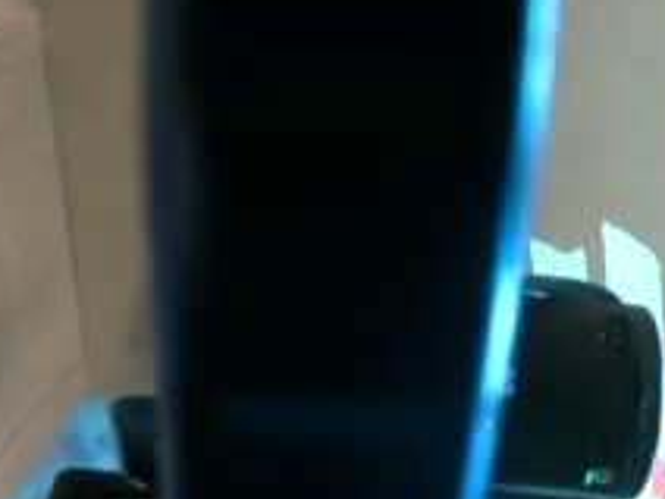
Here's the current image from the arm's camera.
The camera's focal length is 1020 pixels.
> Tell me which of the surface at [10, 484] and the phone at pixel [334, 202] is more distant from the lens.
The surface at [10, 484], I'd say.
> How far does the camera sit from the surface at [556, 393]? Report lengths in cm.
About 27.1 centimeters.
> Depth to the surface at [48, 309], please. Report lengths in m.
It's 0.965 meters away.
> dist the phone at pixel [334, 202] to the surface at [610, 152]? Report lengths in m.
Roughly 0.963 meters in a straight line.
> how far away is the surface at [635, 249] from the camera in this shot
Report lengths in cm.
Roughly 99.7 centimeters from the viewpoint.
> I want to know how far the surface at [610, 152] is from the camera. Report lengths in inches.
Approximately 38.2 inches.
